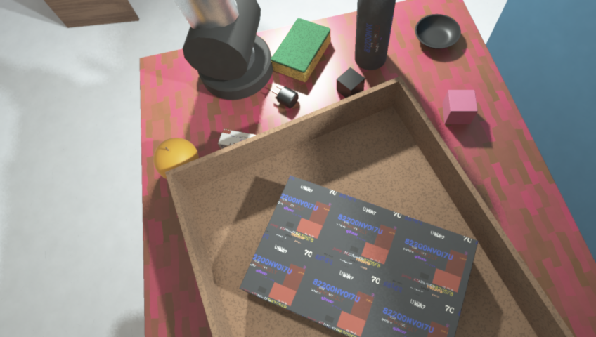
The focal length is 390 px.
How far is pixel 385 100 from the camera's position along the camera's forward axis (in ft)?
2.166

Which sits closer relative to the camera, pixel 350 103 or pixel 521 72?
pixel 350 103

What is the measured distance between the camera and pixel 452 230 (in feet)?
1.935

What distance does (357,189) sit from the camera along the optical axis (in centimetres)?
63.1

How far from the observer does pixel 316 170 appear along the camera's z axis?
65.2 centimetres

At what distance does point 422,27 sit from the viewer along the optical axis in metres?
0.742

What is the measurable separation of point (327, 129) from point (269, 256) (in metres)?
0.243

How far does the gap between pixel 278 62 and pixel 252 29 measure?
8.3cm

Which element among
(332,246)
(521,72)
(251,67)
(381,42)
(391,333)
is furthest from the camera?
(521,72)

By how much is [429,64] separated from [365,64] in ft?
0.386

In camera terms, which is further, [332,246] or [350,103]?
[350,103]

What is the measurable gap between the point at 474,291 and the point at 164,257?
1.538 feet

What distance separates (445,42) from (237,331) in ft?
2.030

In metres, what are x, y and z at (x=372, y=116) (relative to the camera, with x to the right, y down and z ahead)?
(0.131, -0.092, 0.683)

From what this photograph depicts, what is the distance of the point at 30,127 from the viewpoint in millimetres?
1668

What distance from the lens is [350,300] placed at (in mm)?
511

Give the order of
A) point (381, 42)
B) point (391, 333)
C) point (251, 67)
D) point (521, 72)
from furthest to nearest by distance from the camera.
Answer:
1. point (521, 72)
2. point (251, 67)
3. point (381, 42)
4. point (391, 333)

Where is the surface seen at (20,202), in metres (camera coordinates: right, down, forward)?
(-1.084, 0.133, 1.524)

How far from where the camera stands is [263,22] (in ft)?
5.838

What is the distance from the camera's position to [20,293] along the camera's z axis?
137.6 cm

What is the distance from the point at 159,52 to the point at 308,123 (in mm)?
1389

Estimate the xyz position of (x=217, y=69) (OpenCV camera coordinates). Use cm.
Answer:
(-13.7, -16.9, 66.4)
